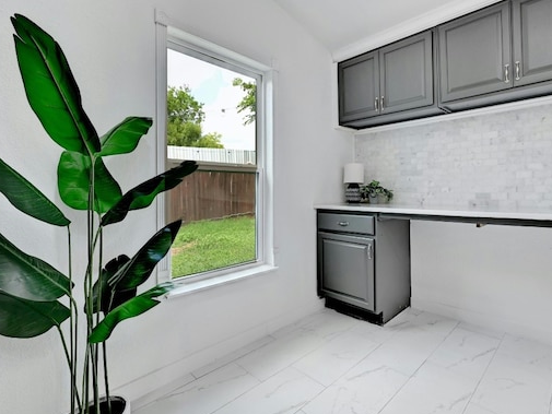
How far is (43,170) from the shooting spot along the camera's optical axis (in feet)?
5.08

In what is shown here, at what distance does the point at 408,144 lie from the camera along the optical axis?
2873 millimetres

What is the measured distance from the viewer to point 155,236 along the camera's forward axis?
4.52ft

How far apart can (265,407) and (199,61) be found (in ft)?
7.28

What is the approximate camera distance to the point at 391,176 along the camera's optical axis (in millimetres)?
3010

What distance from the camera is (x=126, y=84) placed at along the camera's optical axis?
178 cm

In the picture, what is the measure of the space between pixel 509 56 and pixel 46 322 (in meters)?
2.96

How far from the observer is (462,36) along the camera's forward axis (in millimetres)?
2154

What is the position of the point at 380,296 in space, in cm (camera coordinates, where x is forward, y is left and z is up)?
(252, -90, -76)

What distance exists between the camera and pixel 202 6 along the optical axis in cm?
207

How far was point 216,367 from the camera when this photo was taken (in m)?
2.08

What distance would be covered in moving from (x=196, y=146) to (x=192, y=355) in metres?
1.38

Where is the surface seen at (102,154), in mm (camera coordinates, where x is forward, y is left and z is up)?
(1280, 681, 211)

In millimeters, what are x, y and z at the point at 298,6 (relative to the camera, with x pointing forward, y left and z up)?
(2498, -203, 1690)

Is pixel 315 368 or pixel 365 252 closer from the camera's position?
pixel 315 368

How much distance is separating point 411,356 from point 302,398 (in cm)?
85

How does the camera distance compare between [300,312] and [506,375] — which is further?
[300,312]

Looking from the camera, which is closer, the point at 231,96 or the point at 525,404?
the point at 525,404

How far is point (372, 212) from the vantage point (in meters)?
2.46

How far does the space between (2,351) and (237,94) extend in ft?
6.50

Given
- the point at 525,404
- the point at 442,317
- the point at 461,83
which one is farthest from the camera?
the point at 442,317

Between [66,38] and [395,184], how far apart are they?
2.71 metres

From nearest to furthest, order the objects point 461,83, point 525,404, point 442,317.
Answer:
point 525,404 < point 461,83 < point 442,317
